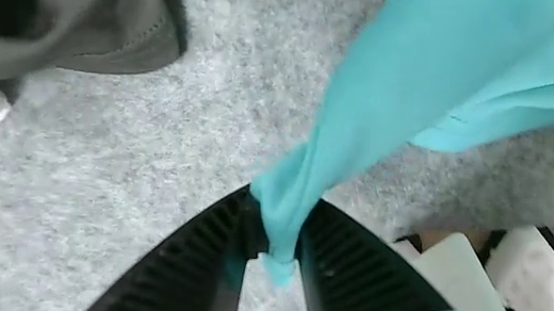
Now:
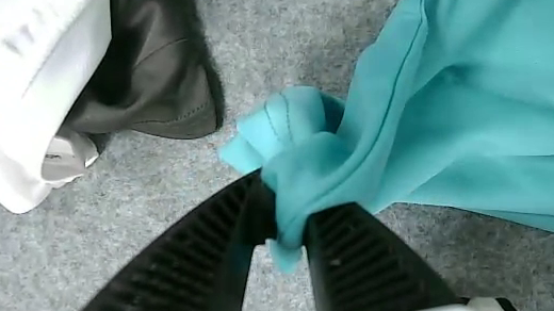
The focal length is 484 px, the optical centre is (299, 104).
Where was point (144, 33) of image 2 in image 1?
out of view
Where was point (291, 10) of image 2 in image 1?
out of view
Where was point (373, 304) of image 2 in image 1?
on the gripper
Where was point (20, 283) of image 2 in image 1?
out of view
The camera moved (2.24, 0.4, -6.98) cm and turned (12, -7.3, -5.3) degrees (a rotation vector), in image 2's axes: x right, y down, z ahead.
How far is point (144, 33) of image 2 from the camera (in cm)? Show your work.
In image 1: out of view, so can't triangulate
Estimated depth ≈ 22.7 cm
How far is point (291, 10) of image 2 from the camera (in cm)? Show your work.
In image 1: out of view, so can't triangulate
Estimated depth ≈ 23.8 cm
